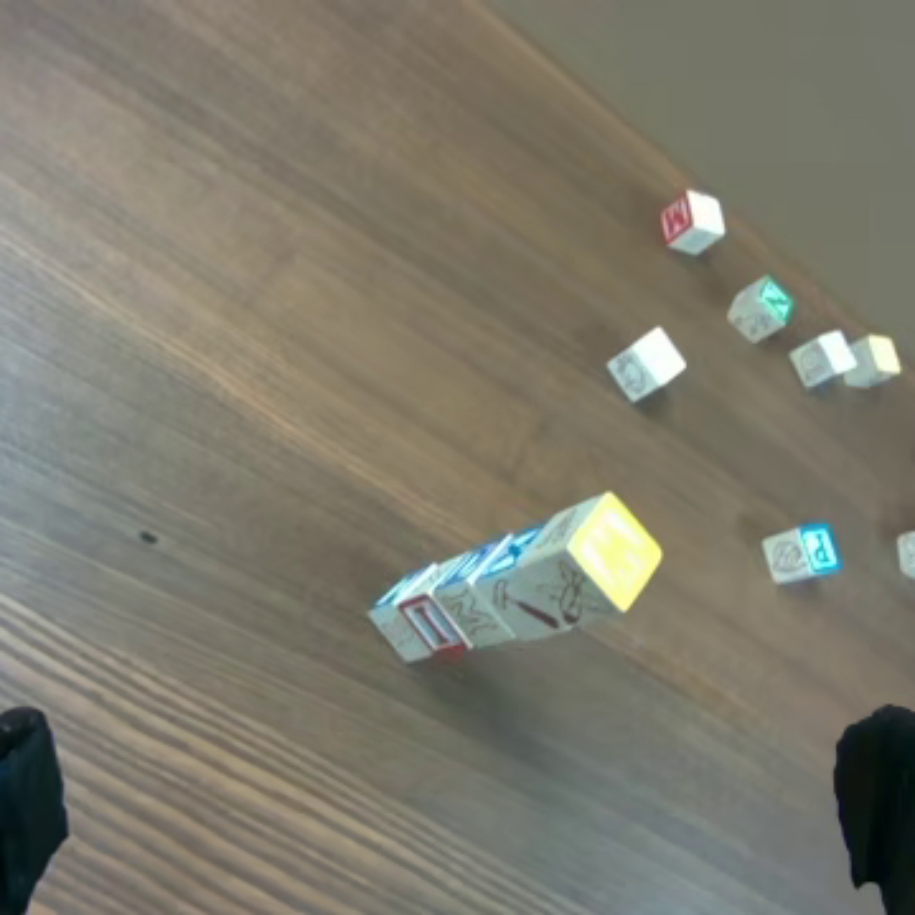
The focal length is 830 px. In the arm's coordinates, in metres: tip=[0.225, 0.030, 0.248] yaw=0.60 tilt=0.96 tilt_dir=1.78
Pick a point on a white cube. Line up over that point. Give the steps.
White cube: pixel (646, 367)
Where the gripper would land: (126, 791)
Offset right in the image: about 0.253 m
Offset up in the image: about 0.239 m
Image right, in the arm's axes = (cos(yaw), sin(yaw)) = (cos(0.60), sin(0.60)) = (0.825, 0.565)
Image up, in the arm's axes = (-sin(yaw), cos(yaw)) = (-0.565, 0.825)
Move = offset right * image right + offset up * image up = 0.253 * (0.825, 0.565) + 0.239 * (-0.565, 0.825) = (0.074, 0.340) m
Goal = tip + move = (0.225, 0.030) + (0.074, 0.340) = (0.299, 0.370) m
Distance to move = sqrt(0.074^2 + 0.340^2) = 0.348 m
Lined up to begin with (within 0.02 m)? 0.348 >= 0.02, so no
